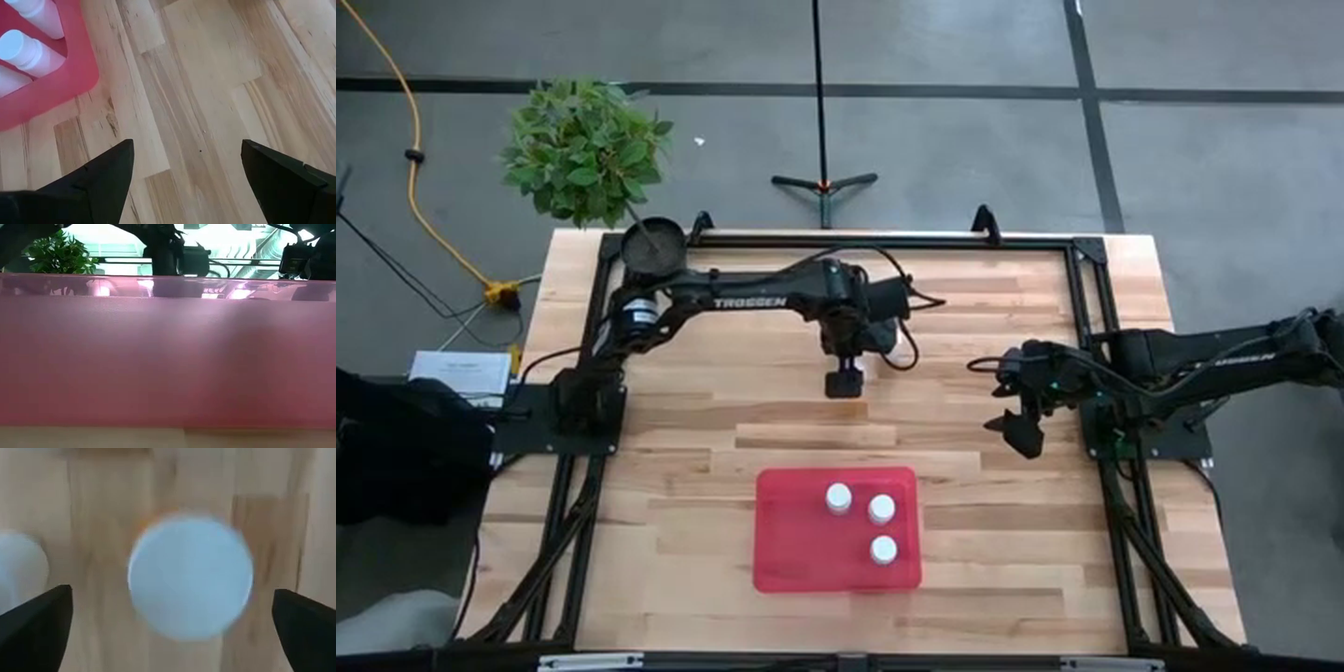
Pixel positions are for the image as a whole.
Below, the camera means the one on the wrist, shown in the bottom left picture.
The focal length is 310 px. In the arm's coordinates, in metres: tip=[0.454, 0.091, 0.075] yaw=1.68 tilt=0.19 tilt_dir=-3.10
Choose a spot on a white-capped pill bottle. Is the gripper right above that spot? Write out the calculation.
White-capped pill bottle: at (190, 576)
Going straight down, the gripper lands at: (178, 602)
Gap right in the image ≈ 0.004 m
Gap up in the image ≈ 0.010 m
Image right, in the arm's axes = (cos(yaw), sin(yaw)) = (cos(1.68), sin(1.68)) = (-0.109, 0.994)
Image up, in the arm's axes = (-sin(yaw), cos(yaw)) = (-0.994, -0.109)
Move = gap right * image right + gap up * image up = 0.004 * (-0.109, 0.994) + 0.010 * (-0.994, -0.109) = (-0.010, 0.003) m
New position = tip + move = (0.454, 0.091) + (-0.010, 0.003) = (0.444, 0.094) m
Distance to move = sqrt((-0.010)^2 + 0.003^2) = 0.010 m
Lined up (within 0.02 m)? 0.010 < 0.02, so yes
